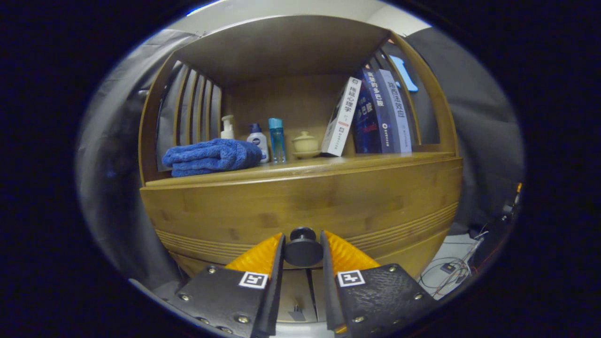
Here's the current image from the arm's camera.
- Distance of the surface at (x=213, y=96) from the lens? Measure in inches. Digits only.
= 16.3
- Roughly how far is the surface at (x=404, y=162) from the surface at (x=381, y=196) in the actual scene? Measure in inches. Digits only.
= 2.2
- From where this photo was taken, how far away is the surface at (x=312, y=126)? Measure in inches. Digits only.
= 19.7
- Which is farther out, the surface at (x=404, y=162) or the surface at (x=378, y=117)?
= surface at (x=378, y=117)
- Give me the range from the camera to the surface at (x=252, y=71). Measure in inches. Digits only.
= 15.4
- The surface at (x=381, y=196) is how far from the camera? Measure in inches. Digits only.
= 6.0
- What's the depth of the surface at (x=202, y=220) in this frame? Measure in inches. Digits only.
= 6.1
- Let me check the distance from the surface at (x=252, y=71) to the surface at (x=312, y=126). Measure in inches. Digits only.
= 12.5
